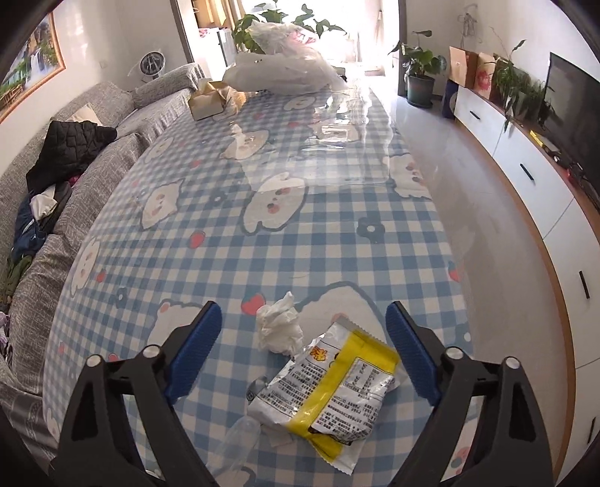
At what distance from the camera does the crumpled white tissue appear (millimetres)? Tell me briefly. -> It's 159 millimetres away.
Is the crumpled white tissue more than 58 millimetres in width? -> No.
How far is the white plastic bag at (284,71) to the tan tissue box at (209,99) (millimetres)? Tell me briefly. -> It's about 208 millimetres.
Which one is less deep in the scene, the grey sofa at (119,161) or the tan tissue box? Tell me briefly. -> The tan tissue box is closer.
